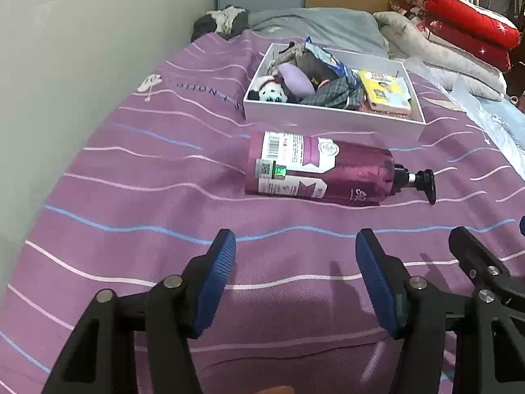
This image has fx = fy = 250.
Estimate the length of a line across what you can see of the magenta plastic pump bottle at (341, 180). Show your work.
Actual size ≈ 5.5 cm
Edges: (339, 202), (346, 142)
Size in the image = √((346 − 339)² + (202 − 142)²) = 60 px
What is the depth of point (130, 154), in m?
0.213
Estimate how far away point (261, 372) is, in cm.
10.0
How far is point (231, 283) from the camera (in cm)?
14.4
